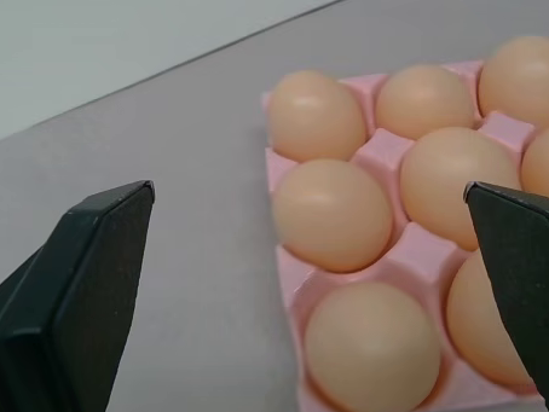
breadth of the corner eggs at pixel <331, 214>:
4.0 centimeters.
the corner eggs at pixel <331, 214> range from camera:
15.3 centimeters.
